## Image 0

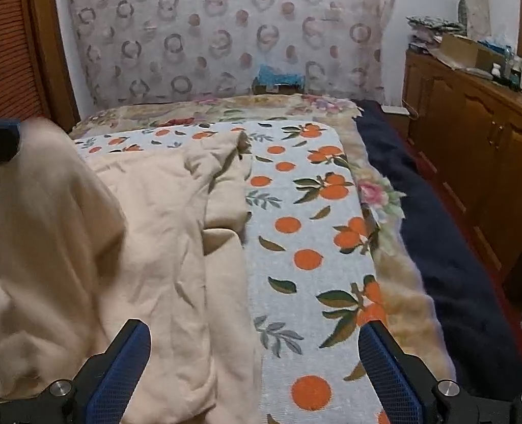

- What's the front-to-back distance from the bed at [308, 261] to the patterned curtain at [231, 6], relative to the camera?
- 152.4 centimeters.
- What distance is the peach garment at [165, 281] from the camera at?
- 19.9 centimeters.
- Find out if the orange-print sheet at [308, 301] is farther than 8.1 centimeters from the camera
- Yep.
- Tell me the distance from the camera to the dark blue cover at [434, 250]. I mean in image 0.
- 59.7 centimeters.
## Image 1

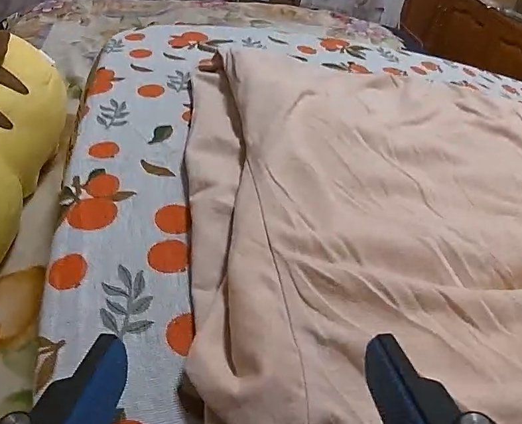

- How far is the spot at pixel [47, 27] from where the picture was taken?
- 95.1 centimeters.
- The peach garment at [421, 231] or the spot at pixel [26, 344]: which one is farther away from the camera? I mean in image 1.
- The spot at pixel [26, 344].
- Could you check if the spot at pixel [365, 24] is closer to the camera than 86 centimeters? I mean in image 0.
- Nope.
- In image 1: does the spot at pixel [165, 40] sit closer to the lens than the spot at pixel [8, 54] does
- Yep.
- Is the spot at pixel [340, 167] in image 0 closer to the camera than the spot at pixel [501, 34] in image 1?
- Yep.
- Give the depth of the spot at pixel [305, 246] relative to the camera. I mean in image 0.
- 23.9 centimeters.
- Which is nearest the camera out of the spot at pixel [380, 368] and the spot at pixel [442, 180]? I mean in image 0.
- The spot at pixel [380, 368].
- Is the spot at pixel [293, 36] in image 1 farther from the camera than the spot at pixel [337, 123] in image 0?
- Nope.
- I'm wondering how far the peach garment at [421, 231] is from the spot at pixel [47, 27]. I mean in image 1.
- 112.9 centimeters.
